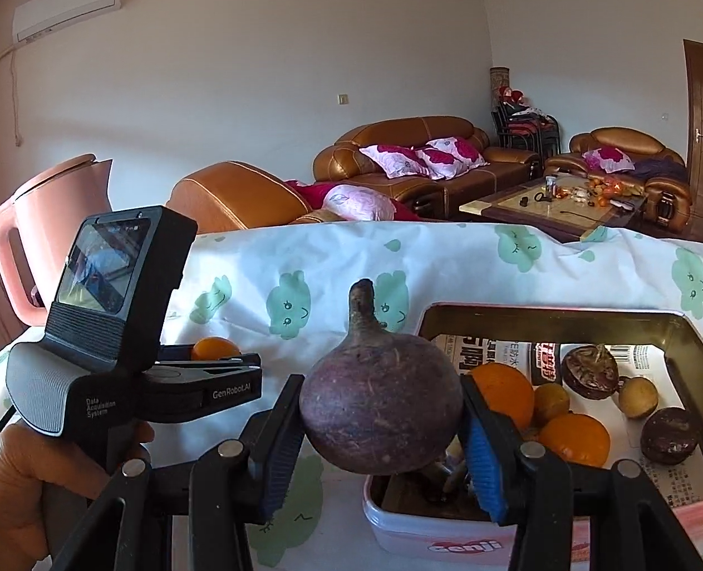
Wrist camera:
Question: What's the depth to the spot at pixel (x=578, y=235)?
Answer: Looks like 3.8 ft.

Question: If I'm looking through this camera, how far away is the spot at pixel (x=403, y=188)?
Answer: I'd estimate 6.7 ft.

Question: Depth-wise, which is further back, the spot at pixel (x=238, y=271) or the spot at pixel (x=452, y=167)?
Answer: That's the spot at pixel (x=452, y=167).

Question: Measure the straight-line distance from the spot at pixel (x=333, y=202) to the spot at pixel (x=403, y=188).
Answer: They're about 2.7 ft apart.

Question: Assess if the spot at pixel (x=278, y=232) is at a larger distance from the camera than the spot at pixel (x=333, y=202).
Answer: no

